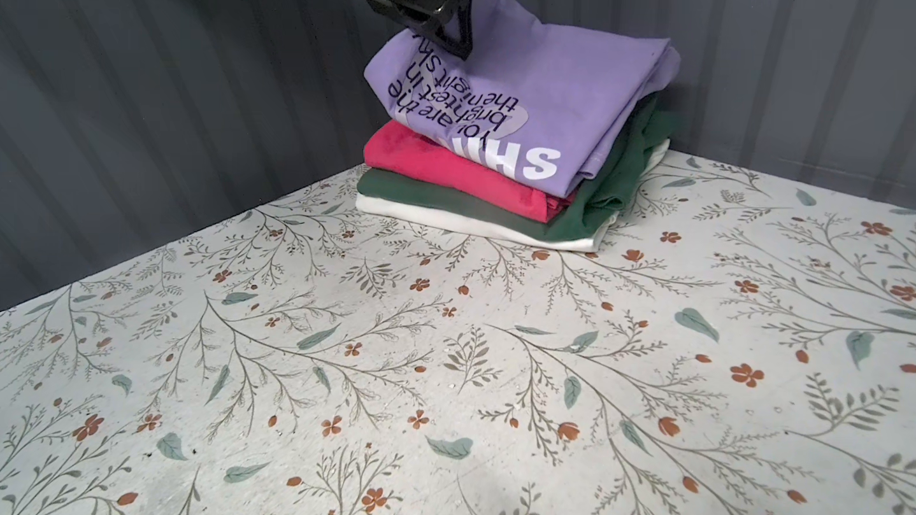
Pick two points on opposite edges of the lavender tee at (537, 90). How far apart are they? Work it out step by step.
True size ≈ 21.1 cm
Opposite edges: (393, 37), (624, 122)
Size in pixels = √((624 - 393)² + (122 - 37)²) = 246 px
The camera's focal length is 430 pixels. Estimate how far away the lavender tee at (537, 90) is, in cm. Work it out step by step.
Distance from the camera = focal length · true size / size in pixels = 430 · 21.1 / 246 = 36.9 cm
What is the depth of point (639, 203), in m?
0.41
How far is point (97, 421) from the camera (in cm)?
29.7
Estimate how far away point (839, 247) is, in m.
0.32
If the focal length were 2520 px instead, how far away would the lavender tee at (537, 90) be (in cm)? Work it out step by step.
Distance from the camera = focal length · true size / size in pixels = 2520 · 21.1 / 246 = 216.1 cm
